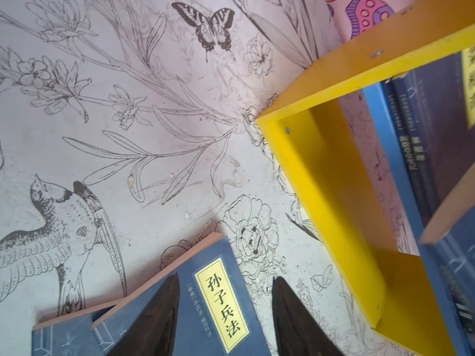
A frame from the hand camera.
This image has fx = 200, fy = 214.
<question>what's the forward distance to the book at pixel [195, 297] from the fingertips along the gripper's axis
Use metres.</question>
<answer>0.060 metres</answer>
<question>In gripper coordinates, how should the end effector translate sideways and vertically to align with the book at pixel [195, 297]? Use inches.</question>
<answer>left: 1.0 inches, down: 3.8 inches</answer>
